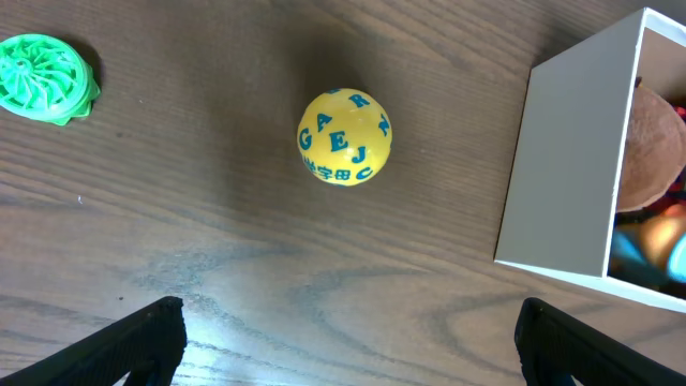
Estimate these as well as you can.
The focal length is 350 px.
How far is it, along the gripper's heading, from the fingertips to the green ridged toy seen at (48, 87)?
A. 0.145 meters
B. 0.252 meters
A

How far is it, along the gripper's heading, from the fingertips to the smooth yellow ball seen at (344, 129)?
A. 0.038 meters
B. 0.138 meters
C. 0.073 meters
B

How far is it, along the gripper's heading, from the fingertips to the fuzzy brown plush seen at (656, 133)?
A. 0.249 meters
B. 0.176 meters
B

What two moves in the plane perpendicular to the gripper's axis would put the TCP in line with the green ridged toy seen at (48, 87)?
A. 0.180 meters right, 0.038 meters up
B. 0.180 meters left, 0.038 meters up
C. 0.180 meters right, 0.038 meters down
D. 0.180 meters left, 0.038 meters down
B

